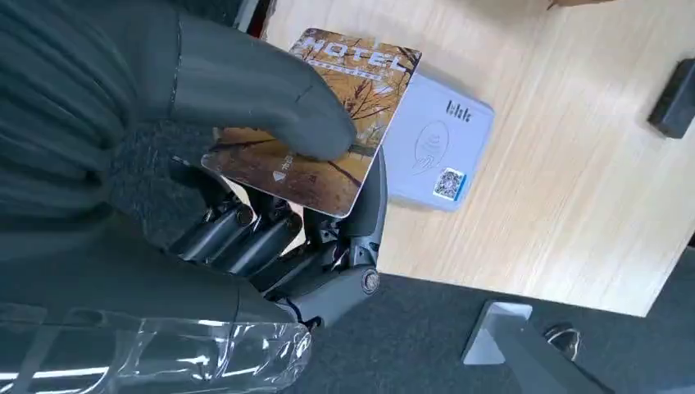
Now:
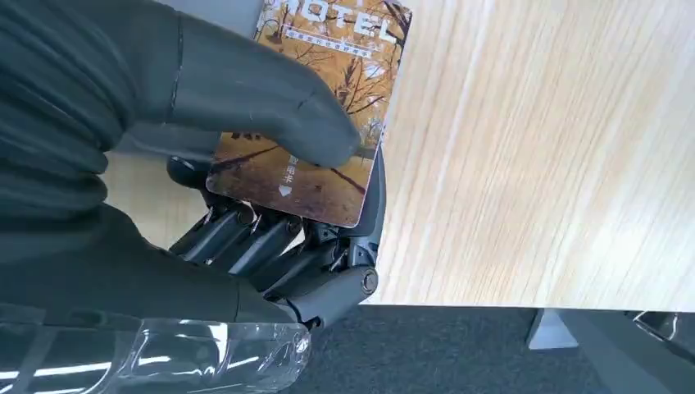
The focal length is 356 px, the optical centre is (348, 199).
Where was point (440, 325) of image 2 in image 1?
[391, 337]
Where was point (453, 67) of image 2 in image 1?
[507, 133]
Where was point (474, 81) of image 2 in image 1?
[516, 142]
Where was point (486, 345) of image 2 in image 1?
[428, 359]
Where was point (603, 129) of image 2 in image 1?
[577, 180]
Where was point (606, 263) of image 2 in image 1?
[567, 268]
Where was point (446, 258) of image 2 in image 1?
[481, 253]
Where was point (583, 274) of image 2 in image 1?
[553, 275]
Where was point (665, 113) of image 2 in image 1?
[609, 175]
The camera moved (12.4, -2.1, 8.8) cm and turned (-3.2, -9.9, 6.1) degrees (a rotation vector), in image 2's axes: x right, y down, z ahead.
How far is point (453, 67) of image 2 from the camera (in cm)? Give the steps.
In image 1: (507, 133)
Lens distortion: small
With the camera's turn undone = (507, 133) rotated by (3.2, 9.9, -6.1) degrees = (580, 82)
Disparity in x = 580 - 453 = 127 px
Pixels from centre = 580 - 348 = 232 px
Depth = (focal length * move right - pixels from centre * move ahead) / disparity = (356 * 12.4 - 232 * 8.8) / 127 = (4414.4 - 2041.6) / 127 = 2372.8 / 127 = 18.7 cm
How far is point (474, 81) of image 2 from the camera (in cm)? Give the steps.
In image 1: (516, 142)
Lens distortion: small
With the camera's turn undone = (516, 142) rotated by (3.2, 9.9, -6.1) degrees = (592, 91)
Disparity in x = 592 - 474 = 118 px
Pixels from centre = 592 - 348 = 244 px
Depth = (focal length * move right - pixels from centre * move ahead) / disparity = (356 * 12.4 - 244 * 8.8) / 118 = (4414.4 - 2147.2) / 118 = 2267.2 / 118 = 19.2 cm
